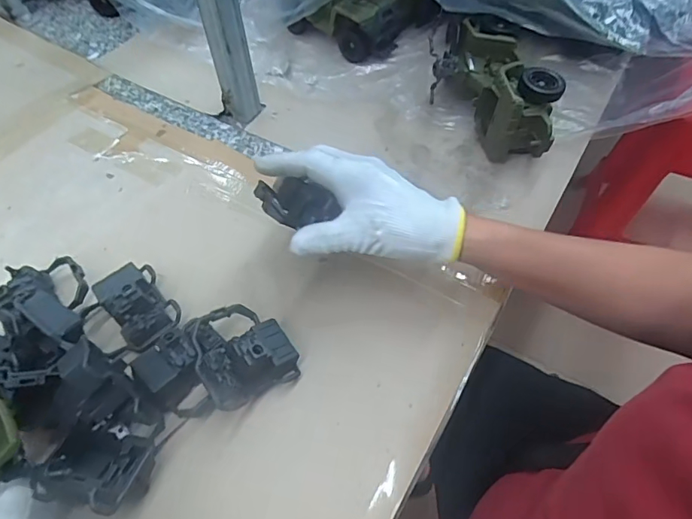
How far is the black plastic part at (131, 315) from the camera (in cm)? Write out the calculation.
Opposite edges: (82, 317), (152, 268)
Real size ≈ 7.1 cm
Size in the image = √((152 − 82)² + (317 − 268)²) = 85 px
Focal length ≈ 490 px
Distance = focal length × real size / size in the image = 490 × 7.1 / 85 = 40.9 cm
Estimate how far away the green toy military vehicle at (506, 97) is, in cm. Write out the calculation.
Opposite edges: (429, 38), (553, 141)
Real size ≈ 17.9 cm
Size in the image = √((553 − 429)² + (141 − 38)²) = 161 px
Distance = focal length × real size / size in the image = 490 × 17.9 / 161 = 54.5 cm
